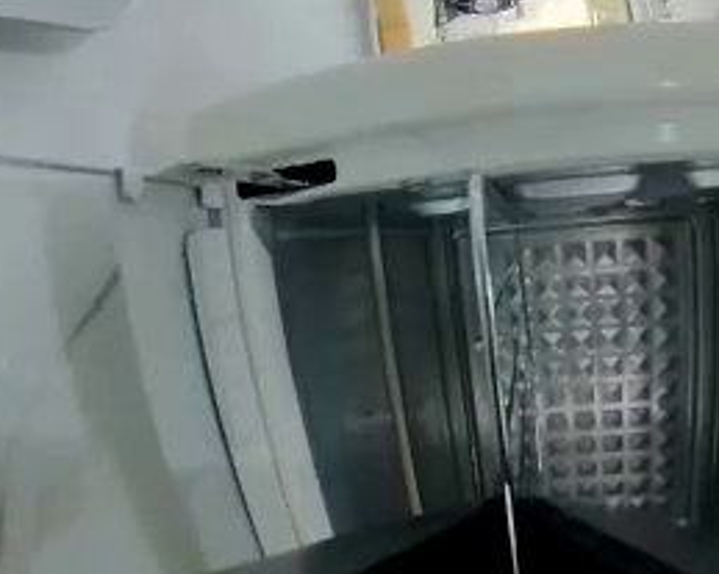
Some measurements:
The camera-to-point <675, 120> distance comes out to 2.6 inches.
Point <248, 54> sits 6.6 inches from the camera.
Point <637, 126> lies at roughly 2.8 inches from the camera.
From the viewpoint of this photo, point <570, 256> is 11.7 inches away.
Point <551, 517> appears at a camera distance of 3.1 inches.
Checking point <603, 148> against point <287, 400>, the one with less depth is point <603, 148>.
